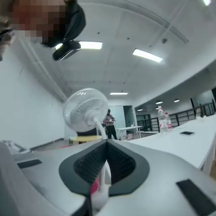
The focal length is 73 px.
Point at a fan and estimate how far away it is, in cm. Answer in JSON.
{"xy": [85, 107], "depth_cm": 19.5}
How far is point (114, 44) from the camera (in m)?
2.31
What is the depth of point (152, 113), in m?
5.78
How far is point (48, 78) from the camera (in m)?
2.31
